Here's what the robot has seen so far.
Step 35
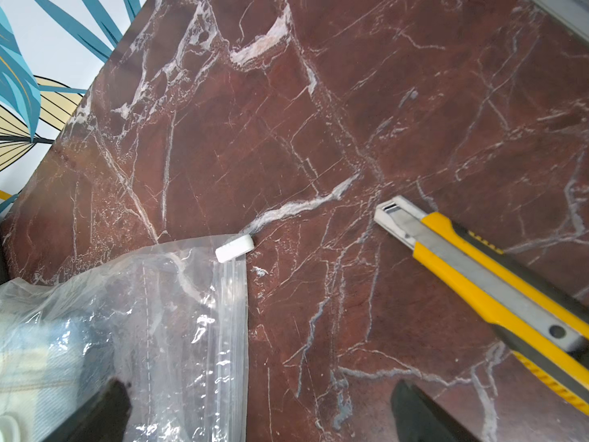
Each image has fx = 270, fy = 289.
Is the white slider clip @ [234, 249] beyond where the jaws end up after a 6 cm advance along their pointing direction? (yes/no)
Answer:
yes
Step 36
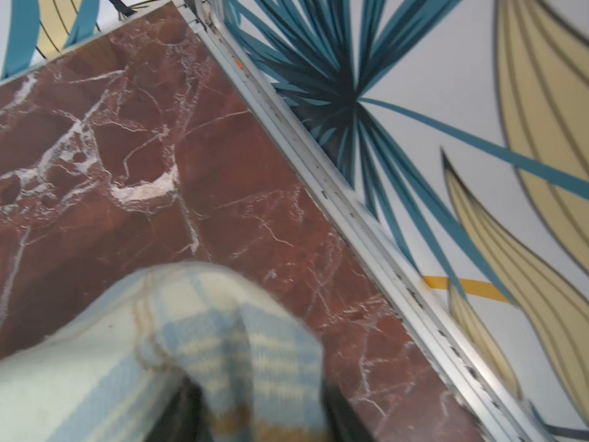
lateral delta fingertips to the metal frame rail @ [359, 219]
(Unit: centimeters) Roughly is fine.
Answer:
right: 11
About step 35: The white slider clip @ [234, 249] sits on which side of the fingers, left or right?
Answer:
left
